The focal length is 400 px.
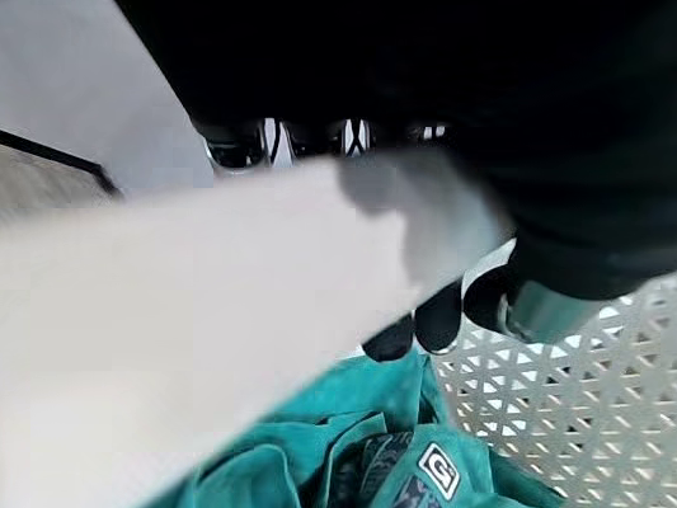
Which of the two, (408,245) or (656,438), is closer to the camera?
(408,245)

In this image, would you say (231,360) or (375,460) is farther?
(375,460)

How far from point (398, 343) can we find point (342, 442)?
0.09 metres

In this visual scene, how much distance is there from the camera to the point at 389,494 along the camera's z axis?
15.1cm

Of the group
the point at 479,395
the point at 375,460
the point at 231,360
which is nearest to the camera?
the point at 231,360

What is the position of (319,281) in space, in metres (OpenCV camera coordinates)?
(-0.003, 0.005, 0.070)

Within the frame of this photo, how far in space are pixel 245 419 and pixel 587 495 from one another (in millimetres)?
232

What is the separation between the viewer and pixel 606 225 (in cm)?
6.4

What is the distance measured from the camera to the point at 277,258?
0.07 metres

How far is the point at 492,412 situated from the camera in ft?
0.75

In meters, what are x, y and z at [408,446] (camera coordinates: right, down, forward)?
(0.032, 0.087, 0.169)

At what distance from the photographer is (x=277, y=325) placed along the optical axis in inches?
2.65

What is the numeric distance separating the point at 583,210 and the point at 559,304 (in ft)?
0.10

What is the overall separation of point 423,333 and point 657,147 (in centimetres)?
7.2

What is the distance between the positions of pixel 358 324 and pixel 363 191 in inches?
0.98

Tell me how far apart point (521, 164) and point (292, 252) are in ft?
0.13

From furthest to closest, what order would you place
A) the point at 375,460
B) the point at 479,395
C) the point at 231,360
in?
the point at 479,395
the point at 375,460
the point at 231,360

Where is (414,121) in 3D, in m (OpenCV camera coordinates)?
(0.014, -0.024, 0.074)

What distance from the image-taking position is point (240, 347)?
64 millimetres

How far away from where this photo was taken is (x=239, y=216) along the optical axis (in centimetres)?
6.6

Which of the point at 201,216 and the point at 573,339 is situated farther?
the point at 573,339

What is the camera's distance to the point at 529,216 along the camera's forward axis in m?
0.07

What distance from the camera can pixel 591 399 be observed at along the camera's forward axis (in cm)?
19.3
